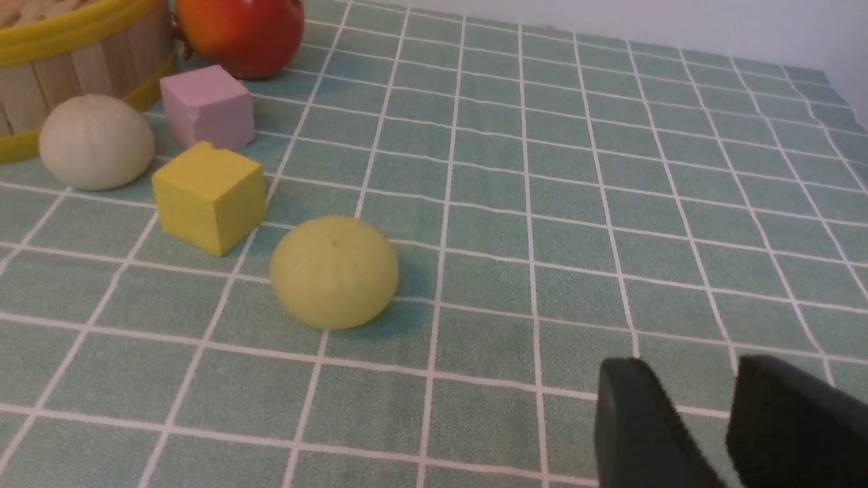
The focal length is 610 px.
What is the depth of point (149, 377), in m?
0.245
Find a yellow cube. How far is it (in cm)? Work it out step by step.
Location: (209, 185)
Opposite edges: (155, 172), (262, 220)
Apparent size = √((262 - 155)² + (220 - 172)²) = 117 px
Actual size ≈ 5.4 cm
Distance from the camera = focal length × actual size / apparent size = 610 × 5.4 / 117 = 28.2 cm
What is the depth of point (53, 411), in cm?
22.9
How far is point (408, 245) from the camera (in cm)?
32.2
